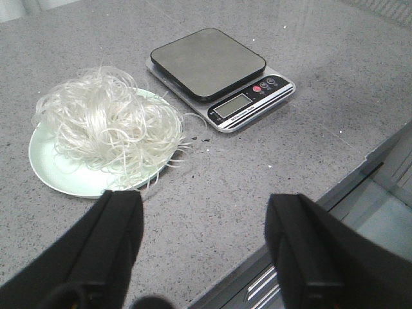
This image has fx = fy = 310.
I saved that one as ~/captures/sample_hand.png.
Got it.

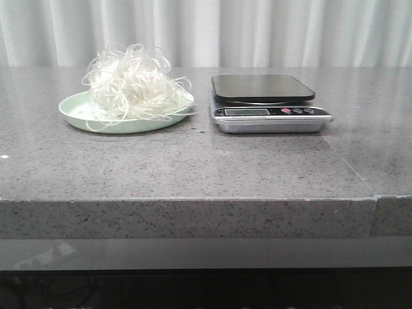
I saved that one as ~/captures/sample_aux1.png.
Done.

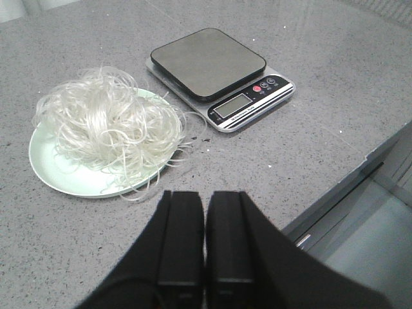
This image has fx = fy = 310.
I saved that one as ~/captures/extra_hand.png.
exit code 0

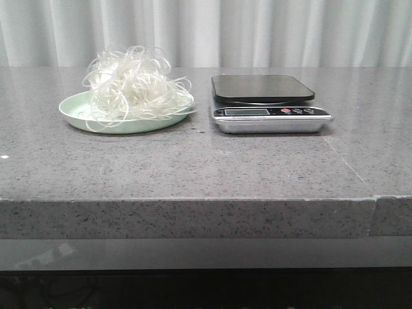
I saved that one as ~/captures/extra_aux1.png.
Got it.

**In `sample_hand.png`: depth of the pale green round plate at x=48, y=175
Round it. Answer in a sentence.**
I'd estimate 0.37 meters.

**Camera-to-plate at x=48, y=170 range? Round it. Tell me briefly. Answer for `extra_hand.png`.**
Somewhere near 0.37 meters.

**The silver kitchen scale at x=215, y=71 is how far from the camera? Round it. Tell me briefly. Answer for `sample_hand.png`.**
Close to 0.46 meters.

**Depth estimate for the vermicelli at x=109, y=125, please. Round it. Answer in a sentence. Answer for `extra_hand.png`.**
Its depth is about 0.34 meters.

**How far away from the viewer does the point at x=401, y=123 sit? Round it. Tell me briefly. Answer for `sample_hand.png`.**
Estimated at 0.44 meters.

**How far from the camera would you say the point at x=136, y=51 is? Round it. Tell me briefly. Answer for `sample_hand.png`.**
About 0.56 meters.

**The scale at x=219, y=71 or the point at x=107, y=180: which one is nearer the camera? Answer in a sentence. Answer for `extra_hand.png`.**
The point at x=107, y=180 is nearer.

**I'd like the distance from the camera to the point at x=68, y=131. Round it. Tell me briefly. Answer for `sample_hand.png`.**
Roughly 0.35 meters from the viewpoint.

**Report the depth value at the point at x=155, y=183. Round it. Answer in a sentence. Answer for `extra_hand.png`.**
That's 0.37 meters.

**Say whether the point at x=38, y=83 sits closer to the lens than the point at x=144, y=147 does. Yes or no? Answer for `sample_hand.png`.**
No

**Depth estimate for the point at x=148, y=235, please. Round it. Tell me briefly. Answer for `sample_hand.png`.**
Depth: 0.33 meters.

